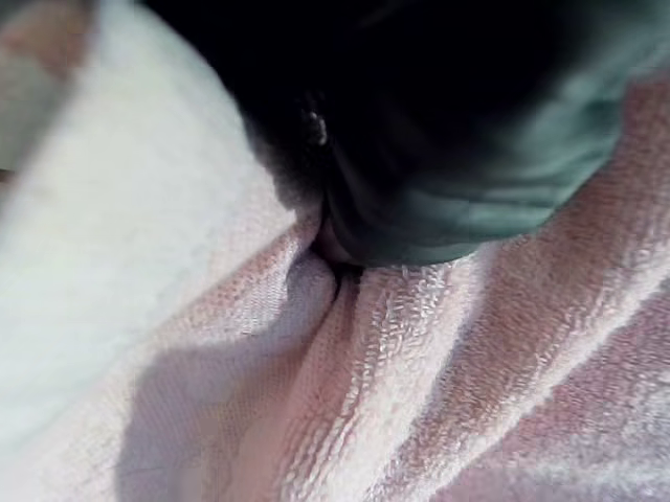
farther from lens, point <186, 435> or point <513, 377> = point <186, 435>
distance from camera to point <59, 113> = 2 inches
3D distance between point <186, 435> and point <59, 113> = 4 inches
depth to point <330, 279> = 3 inches
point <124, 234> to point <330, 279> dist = 2 inches
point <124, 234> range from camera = 3 inches
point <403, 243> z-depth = 3 inches
